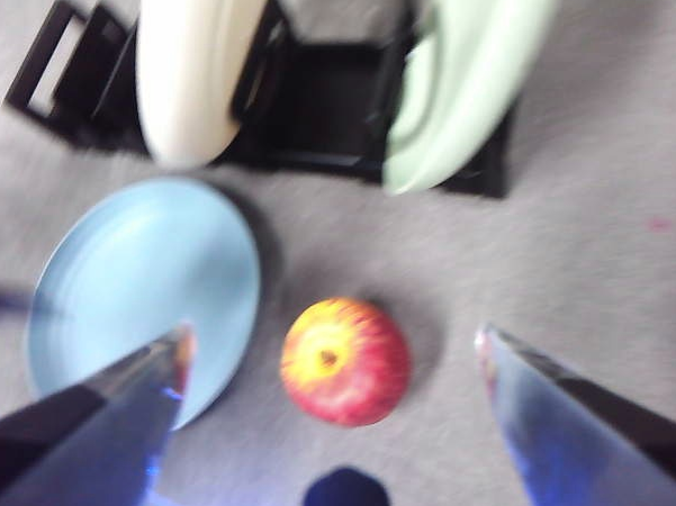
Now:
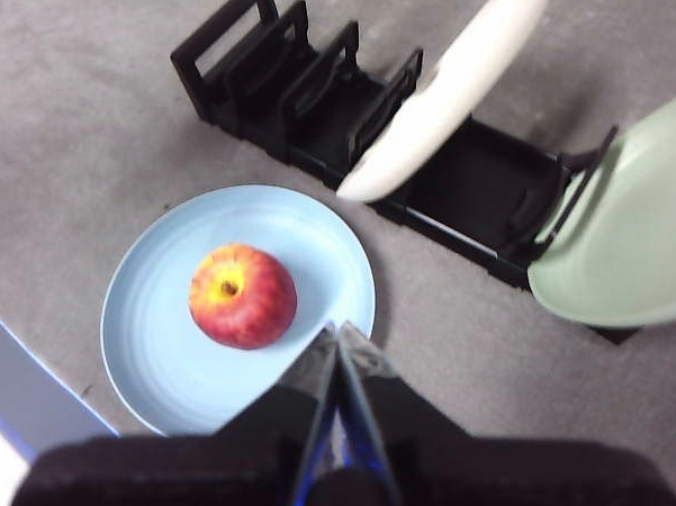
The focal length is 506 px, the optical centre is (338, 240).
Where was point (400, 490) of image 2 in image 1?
on the gripper
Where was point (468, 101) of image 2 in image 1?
[197, 23]
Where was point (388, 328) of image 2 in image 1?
[285, 273]
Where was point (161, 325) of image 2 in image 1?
[86, 351]
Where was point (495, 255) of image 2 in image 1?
[355, 163]
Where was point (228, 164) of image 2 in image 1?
[109, 181]
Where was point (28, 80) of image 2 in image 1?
out of view
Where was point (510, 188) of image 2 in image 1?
[363, 92]
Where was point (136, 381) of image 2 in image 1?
hidden
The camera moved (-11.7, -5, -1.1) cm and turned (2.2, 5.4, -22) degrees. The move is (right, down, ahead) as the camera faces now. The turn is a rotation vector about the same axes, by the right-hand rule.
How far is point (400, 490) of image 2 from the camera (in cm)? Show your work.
Match in image 1: it moves with the camera, so can't triangulate
Estimated depth ~ 6.7 cm
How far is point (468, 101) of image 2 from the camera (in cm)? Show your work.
Match in image 1: (197, 23)
Lens distortion: small
With the camera's turn undone = (197, 23) rotated by (-2.2, -5.4, 22) degrees = (238, -5)
Disparity in x = 238 - 468 = -230 px
Pixels from centre = 238 - 338 = -100 px
Depth = (focal length * move right - pixels from centre * move ahead) / disparity = (506 * (-11.7) - (-100) * (-1.1)) / (-230) = (-5920.2 - 110) / (-230) = -6030.2 / (-230) = 26.2 cm
